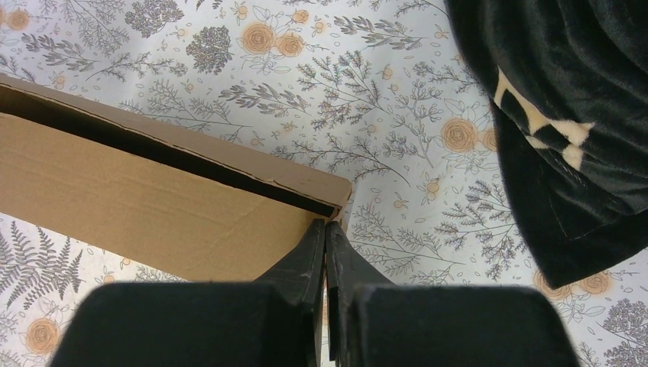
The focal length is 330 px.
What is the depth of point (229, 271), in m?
0.187
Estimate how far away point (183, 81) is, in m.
0.398
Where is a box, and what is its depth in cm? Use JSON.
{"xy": [174, 198], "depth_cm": 19.3}
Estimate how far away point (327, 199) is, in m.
0.170
